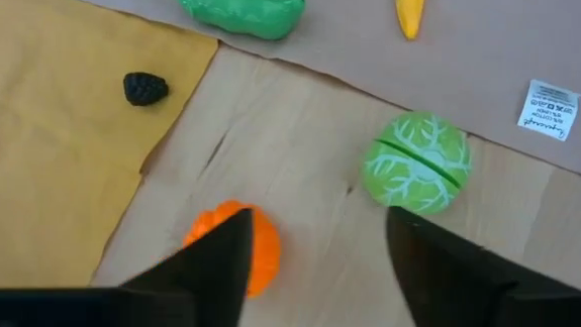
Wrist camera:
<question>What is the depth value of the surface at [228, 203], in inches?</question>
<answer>About 7 in.</answer>
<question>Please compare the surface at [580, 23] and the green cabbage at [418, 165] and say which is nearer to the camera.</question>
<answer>The green cabbage at [418, 165].</answer>
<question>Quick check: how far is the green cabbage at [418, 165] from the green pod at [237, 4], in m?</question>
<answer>About 0.14 m.</answer>
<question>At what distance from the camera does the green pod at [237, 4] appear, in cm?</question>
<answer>About 20 cm.</answer>
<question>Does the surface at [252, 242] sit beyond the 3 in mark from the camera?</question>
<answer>Yes.</answer>
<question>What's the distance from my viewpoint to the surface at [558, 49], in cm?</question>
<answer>About 19 cm.</answer>
